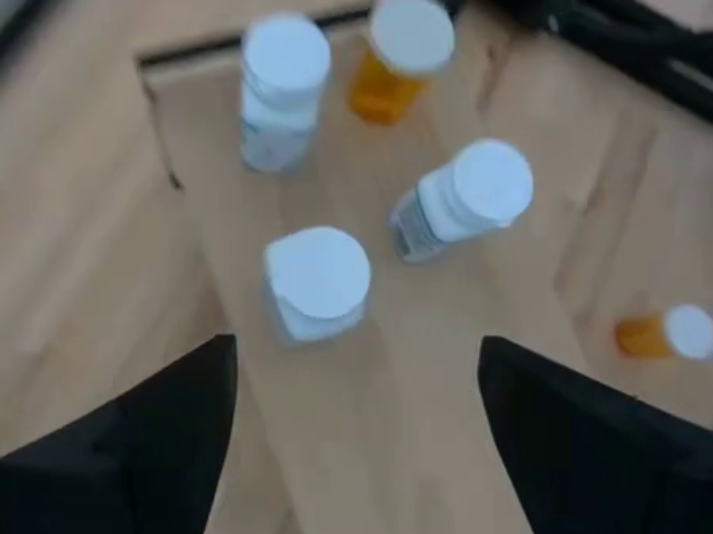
<question>Which way should the wrist camera pan, right or left, to bring the white bottle located at [470, 197] to the middle of the image?
[a] left
[b] right</question>
<answer>[b] right</answer>
<question>Which of the white cap located at [409, 23] or the white bottle located at [470, 197] sits with a smaller gap to the image's upper border?
[a] the white cap
[b] the white bottle</question>
<answer>[a] the white cap</answer>
<question>If you stood in front of the camera looking at it, would the white bottle located at [470, 197] be on your right?
[a] no
[b] yes</question>
<answer>[a] no</answer>
